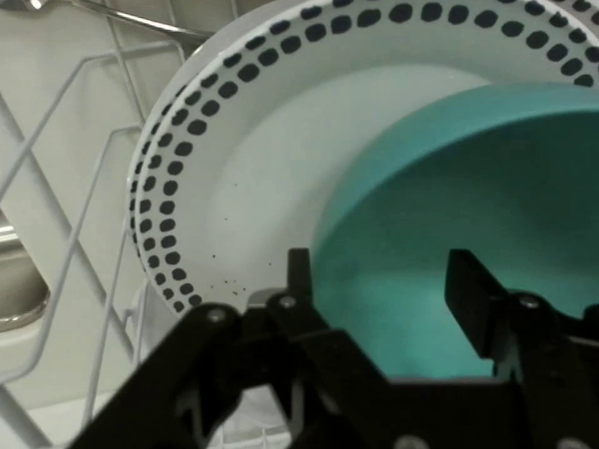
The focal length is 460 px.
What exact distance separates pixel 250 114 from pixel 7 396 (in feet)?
0.46

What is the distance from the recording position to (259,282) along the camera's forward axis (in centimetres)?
27.5

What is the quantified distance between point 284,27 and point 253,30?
1.2 centimetres

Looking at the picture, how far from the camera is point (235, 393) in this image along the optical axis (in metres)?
0.12

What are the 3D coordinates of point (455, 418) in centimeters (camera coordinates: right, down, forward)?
(2.9, 3.6, 8.6)

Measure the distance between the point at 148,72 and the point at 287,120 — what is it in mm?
114

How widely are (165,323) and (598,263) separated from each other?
253mm

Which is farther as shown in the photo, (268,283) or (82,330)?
(82,330)

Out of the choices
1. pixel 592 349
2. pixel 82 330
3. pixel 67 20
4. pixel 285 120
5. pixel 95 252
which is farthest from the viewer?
pixel 82 330

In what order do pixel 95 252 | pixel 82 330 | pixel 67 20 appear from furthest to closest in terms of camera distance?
pixel 82 330 → pixel 95 252 → pixel 67 20

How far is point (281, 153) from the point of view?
0.720 feet

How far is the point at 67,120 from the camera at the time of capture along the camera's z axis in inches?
11.09

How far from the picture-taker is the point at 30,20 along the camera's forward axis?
24.7 centimetres

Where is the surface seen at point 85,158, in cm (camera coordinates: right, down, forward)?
(-14.0, -4.3, 29.8)

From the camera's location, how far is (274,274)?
271mm

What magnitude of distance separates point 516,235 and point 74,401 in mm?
423

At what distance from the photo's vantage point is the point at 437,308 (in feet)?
0.79

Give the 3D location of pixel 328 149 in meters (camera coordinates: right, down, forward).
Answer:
(0.014, -0.036, 0.222)

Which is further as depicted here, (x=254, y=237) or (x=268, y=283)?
(x=268, y=283)

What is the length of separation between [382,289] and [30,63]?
233 mm

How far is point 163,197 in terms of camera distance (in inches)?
8.69

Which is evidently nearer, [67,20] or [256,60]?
[256,60]

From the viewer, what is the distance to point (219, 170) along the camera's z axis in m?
0.22
